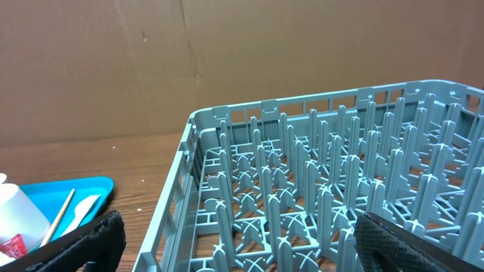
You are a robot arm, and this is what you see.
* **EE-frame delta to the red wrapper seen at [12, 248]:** 28.3 cm to the left, 18.3 cm down, 14.2 cm forward.
